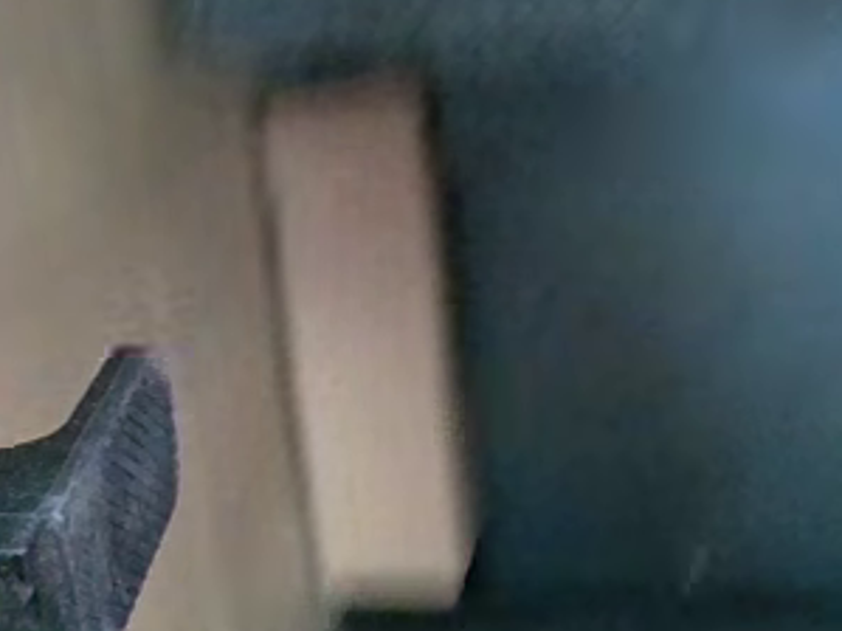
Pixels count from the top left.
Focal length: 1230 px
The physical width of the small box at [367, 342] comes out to 6.1 centimetres.
